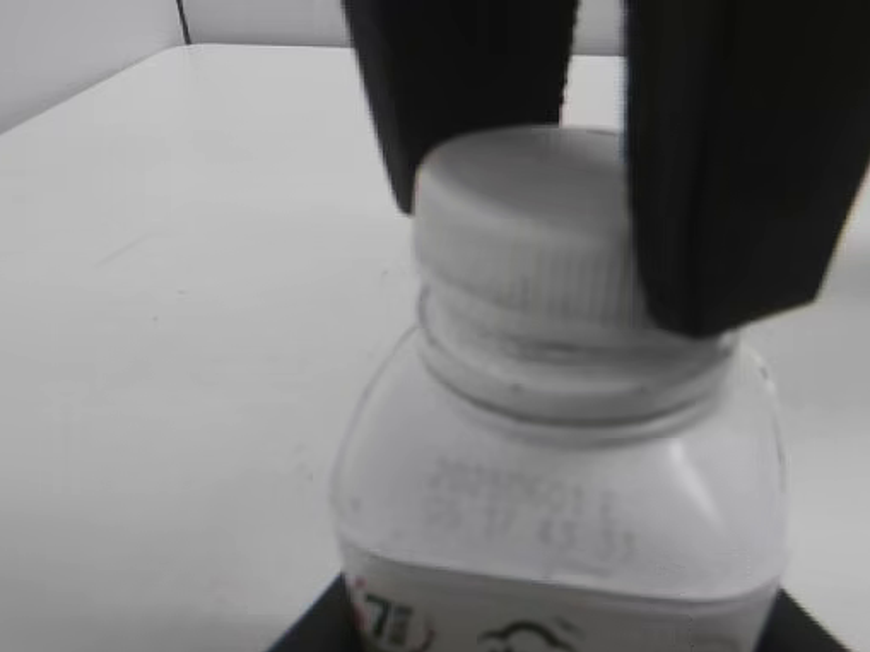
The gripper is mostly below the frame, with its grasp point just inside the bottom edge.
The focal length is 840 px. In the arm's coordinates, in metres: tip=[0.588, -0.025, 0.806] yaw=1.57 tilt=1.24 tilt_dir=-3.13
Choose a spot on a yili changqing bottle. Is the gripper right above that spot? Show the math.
Yili changqing bottle: at (558, 567)
Spot straight below the gripper: (550, 631)
Error right in the picture ≈ 0.001 m
Error up in the picture ≈ -0.014 m, ignoring height (the point only appears above the landing spot because of the viewpoint)
Picture right, in the arm's axes = (cos(yaw), sin(yaw)) = (cos(1.57), sin(1.57)) = (0.001, 1.000)
Picture up, in the arm's axes = (-sin(yaw), cos(yaw)) = (-1.000, 0.001)
Move = error right · picture right + error up · picture up = 0.001 · (0.001, 1.000) + (-0.014) · (-1.000, 0.001) = (0.014, 0.001) m
Goal = tip + move = (0.588, -0.025) + (0.014, 0.001) = (0.602, -0.024) m
Length of the move = √(0.014² + 0.001²) = 0.014 m
Lined up (within 0.02 m)? 0.014 < 0.02, so yes
